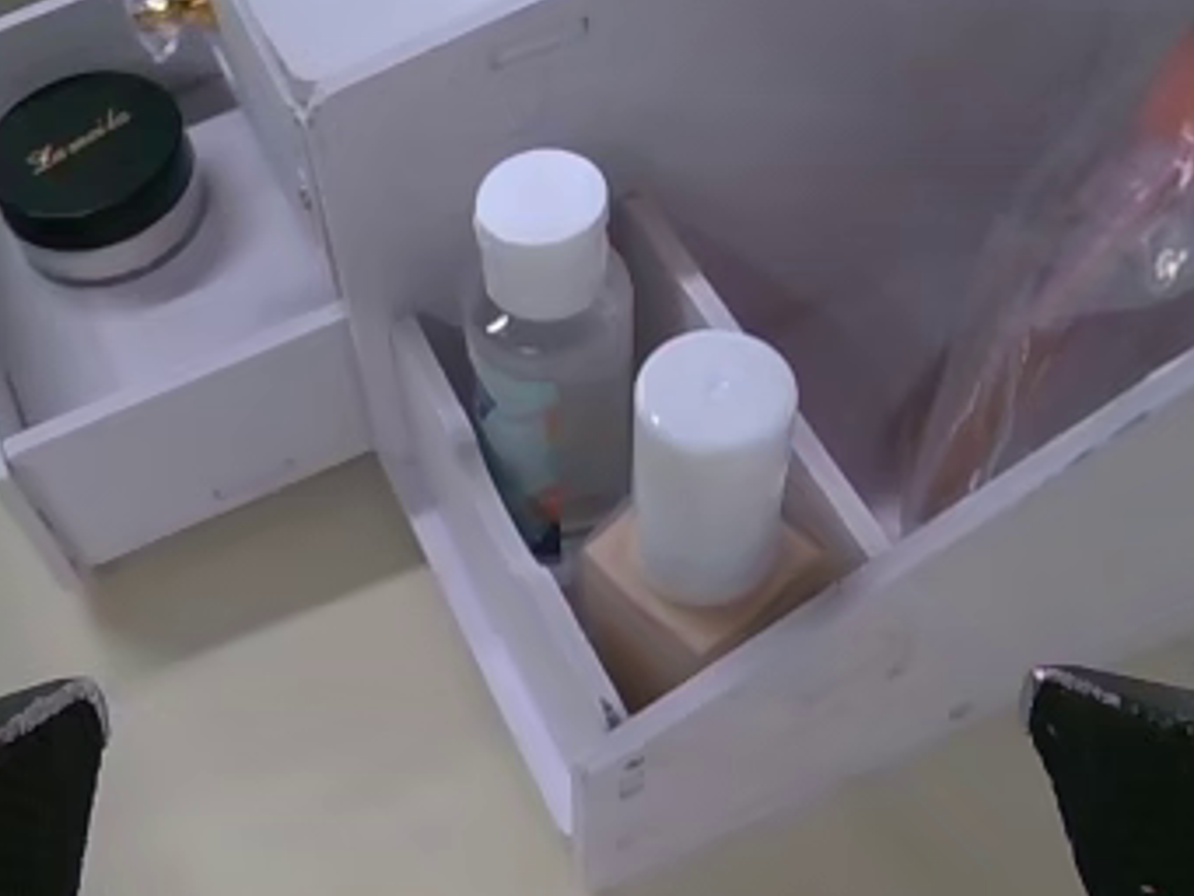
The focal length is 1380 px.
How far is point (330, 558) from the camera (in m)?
0.350
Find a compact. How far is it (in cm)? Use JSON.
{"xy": [89, 166], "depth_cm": 36.9}
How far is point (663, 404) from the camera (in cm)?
22.4
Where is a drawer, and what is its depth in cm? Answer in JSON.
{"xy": [145, 404], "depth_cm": 31.4}
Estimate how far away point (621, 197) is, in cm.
30.1
